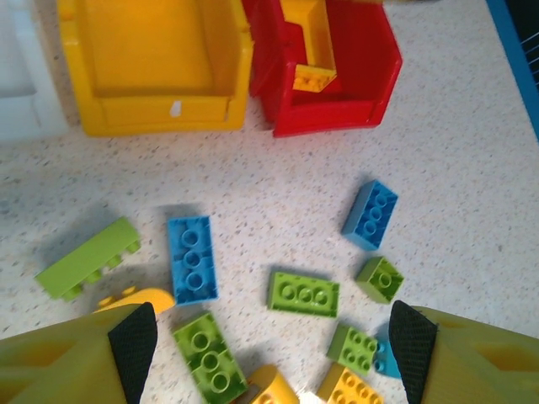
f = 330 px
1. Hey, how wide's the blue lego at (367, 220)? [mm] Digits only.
36
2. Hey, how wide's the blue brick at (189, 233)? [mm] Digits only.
32
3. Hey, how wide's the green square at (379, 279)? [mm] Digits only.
37
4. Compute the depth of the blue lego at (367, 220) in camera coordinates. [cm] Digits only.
31.6
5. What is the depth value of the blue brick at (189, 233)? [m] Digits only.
0.253
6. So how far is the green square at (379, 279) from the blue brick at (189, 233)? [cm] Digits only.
17.6
